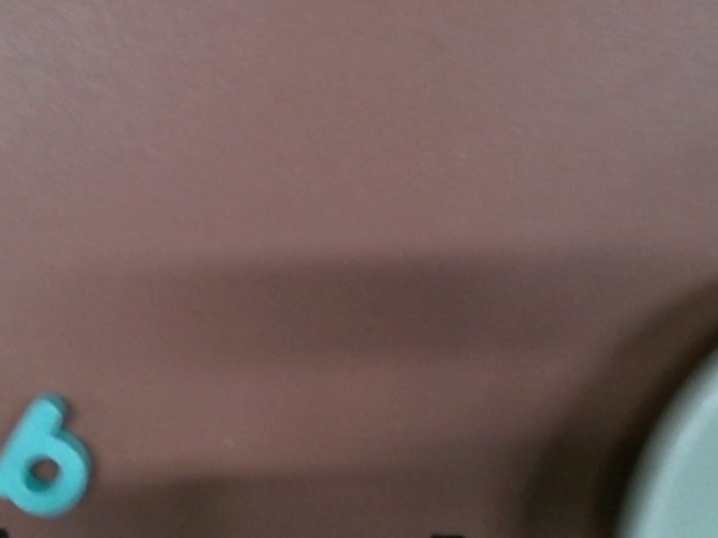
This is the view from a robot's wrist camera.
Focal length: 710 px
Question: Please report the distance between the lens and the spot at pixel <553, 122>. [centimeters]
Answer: 21.9 cm or so.

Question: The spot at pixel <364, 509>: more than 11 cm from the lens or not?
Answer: Yes.

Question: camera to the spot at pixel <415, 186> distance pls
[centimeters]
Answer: About 21.3 cm.

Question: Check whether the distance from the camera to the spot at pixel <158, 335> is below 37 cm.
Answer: Yes.

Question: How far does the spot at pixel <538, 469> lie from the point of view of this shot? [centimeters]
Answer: Estimated at 23.1 cm.

